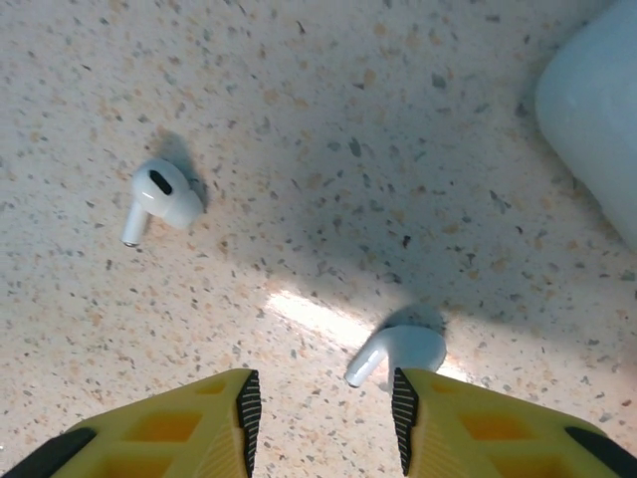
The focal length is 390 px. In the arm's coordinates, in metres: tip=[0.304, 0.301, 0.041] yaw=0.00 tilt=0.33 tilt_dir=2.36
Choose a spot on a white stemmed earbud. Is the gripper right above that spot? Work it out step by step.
White stemmed earbud: pixel (410, 346)
Going straight down, the gripper lands at: (348, 333)
Offset right in the picture ≈ 0.019 m
Offset up in the picture ≈ -0.001 m
Picture right, in the arm's axes = (cos(yaw), sin(yaw)) = (cos(0.00), sin(0.00)) = (1.000, 0.000)
Picture up, in the arm's axes = (-sin(yaw), cos(yaw)) = (0.000, 1.000)
Move = offset right × picture right + offset up × picture up = 0.019 × (1.000, 0.000) + (-0.001) × (0.000, 1.000) = (0.019, -0.001) m
Goal = tip + move = (0.304, 0.301) + (0.019, -0.001) = (0.323, 0.300) m
Length of the move = √(0.019² + (-0.001)²) = 0.019 m
Lined up (within 0.02 m)? 0.019 < 0.02, so yes
